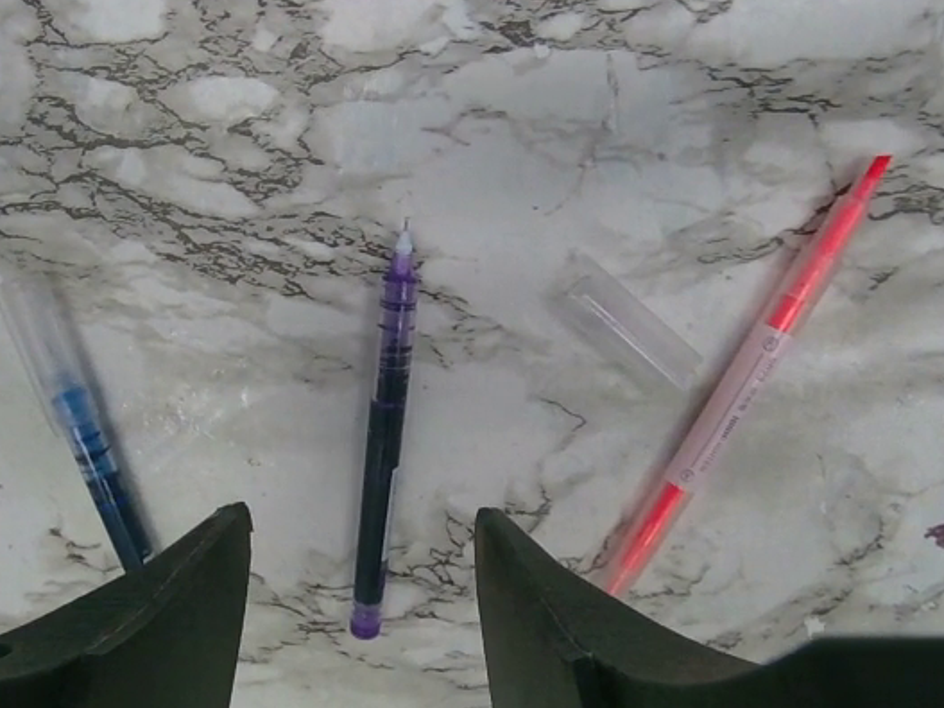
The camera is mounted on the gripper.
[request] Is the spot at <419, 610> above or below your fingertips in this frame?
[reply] The spot at <419, 610> appears below the fingertips in the frame.
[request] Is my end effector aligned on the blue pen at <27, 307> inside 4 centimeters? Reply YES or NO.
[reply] NO
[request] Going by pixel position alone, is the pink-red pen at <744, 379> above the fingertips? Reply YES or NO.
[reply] YES.
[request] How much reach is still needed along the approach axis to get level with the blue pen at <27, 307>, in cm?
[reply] 6.2 centimeters forward.
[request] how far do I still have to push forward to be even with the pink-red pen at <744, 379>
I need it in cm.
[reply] About 4.6 centimeters along the axis.
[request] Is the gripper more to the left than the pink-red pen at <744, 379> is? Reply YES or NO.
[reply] YES
